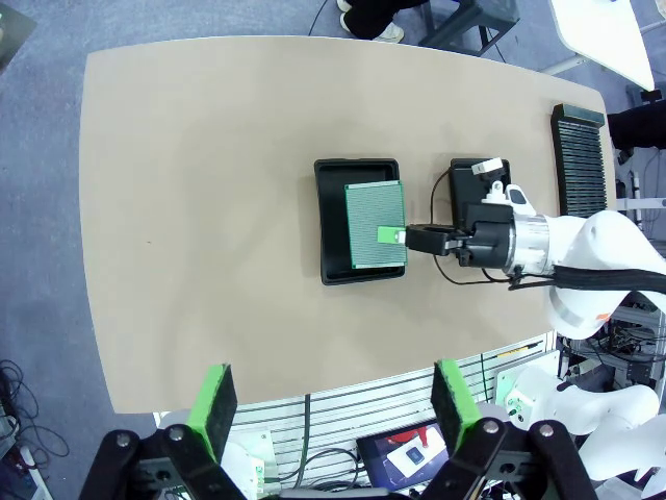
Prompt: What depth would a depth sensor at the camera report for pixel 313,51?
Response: roughly 56.2 cm

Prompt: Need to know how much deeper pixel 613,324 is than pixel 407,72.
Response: roughly 108.7 cm

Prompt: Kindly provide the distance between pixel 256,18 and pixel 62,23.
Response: roughly 88.3 cm

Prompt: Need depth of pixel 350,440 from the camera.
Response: roughly 78.1 cm

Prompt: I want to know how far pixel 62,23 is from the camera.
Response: roughly 107.3 cm

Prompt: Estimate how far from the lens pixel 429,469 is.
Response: roughly 72.1 cm

